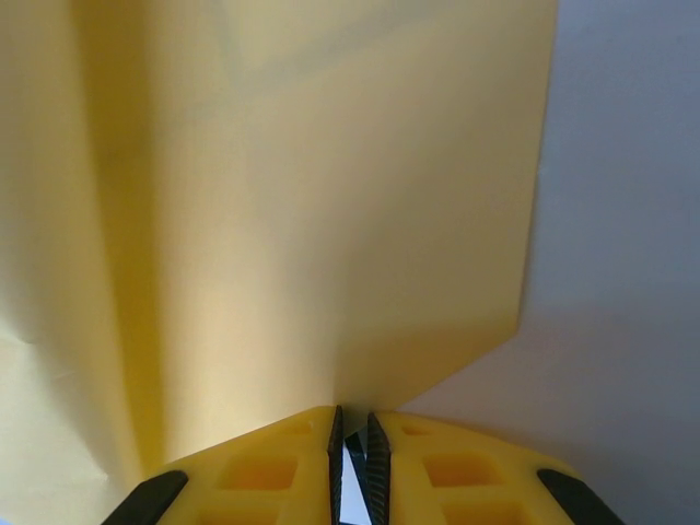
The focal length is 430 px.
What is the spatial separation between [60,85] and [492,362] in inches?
4.18

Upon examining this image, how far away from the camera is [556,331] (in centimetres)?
6.8

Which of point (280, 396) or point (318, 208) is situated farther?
point (280, 396)

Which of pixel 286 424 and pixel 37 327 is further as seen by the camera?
pixel 37 327

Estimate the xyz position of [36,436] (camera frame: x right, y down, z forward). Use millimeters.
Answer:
(-94, 51, 128)

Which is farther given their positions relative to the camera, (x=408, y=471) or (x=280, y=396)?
(x=280, y=396)

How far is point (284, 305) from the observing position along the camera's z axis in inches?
3.64

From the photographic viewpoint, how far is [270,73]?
3.02 inches

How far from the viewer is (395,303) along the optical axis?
7.9cm

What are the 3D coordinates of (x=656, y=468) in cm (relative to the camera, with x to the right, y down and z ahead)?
(4.7, 3.1, 6.6)

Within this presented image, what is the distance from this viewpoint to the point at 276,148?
81mm

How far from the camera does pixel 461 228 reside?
0.070 meters

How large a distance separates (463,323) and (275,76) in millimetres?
55

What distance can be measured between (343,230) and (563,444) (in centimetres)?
5.2

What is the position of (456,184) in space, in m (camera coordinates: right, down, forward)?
(0.017, -0.013, 0.068)

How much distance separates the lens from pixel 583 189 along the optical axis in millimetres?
60

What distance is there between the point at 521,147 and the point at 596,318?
28 millimetres

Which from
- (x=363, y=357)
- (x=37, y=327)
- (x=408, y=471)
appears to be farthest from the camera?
(x=37, y=327)

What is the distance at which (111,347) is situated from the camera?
0.392 ft

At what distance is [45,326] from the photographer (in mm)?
113

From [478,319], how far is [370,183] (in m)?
0.030

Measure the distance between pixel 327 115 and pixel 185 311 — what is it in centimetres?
6.2

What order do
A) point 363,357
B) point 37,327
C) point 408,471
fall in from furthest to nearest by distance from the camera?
point 37,327, point 363,357, point 408,471
